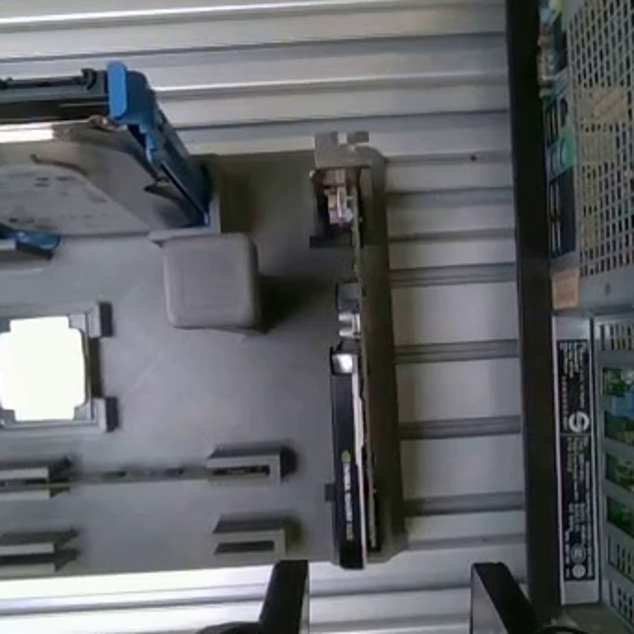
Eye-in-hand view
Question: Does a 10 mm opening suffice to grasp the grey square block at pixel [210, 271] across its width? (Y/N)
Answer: N

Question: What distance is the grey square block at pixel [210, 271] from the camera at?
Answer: 22.9 cm

